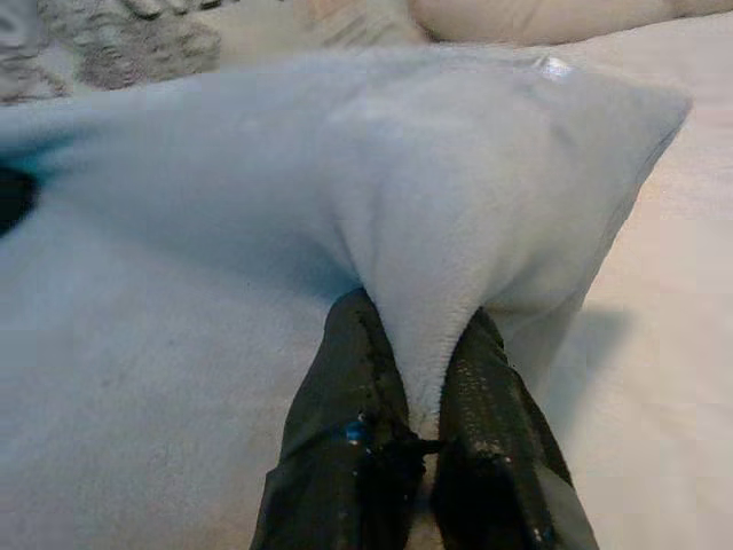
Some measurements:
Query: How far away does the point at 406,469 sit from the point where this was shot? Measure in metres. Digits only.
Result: 0.06
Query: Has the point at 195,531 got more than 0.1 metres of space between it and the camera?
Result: Nope
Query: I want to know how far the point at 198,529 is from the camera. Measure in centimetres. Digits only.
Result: 8
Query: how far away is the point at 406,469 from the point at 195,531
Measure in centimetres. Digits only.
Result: 4
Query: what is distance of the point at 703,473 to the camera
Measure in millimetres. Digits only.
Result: 256
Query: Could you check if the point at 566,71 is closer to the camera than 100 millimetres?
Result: Nope
